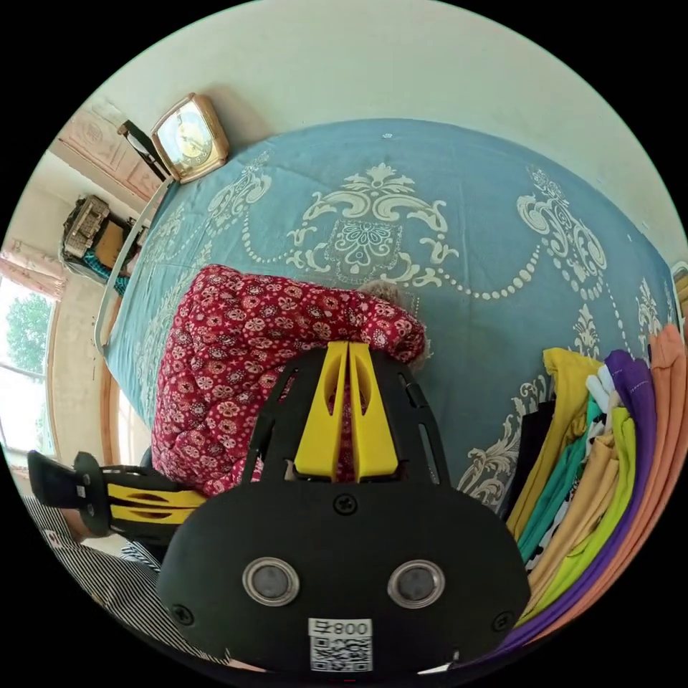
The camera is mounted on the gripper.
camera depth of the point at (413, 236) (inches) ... 9.6
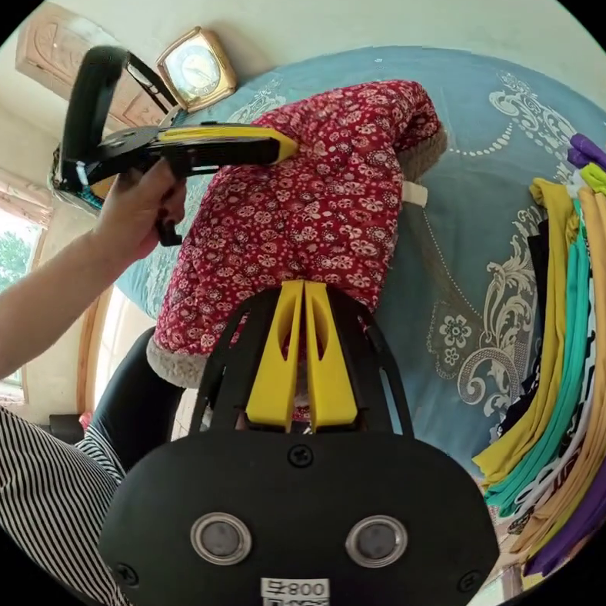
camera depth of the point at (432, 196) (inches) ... 9.3
